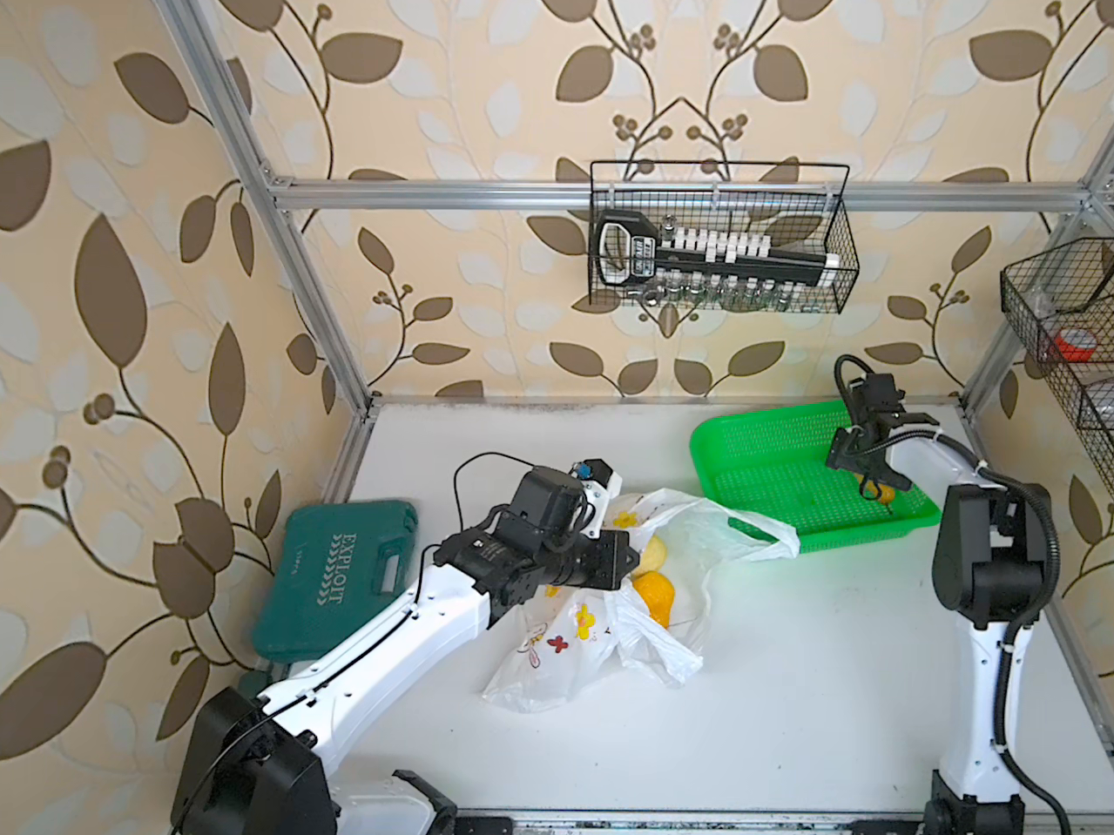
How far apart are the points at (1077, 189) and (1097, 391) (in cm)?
41.0
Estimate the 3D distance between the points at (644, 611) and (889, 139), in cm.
72.8
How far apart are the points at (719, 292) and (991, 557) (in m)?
0.491
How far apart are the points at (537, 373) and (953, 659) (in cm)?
84.8
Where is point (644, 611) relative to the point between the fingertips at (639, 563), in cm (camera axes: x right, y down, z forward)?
0.5, 4.6, -6.0
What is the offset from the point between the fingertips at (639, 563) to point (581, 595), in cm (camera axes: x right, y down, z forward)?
-7.2, 3.8, -0.9
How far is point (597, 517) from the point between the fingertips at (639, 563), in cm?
10.9
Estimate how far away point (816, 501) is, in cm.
108.2
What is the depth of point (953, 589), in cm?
62.8
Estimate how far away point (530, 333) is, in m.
1.156
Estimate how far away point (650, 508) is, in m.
0.868
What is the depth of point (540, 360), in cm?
120.6
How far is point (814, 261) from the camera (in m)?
0.840
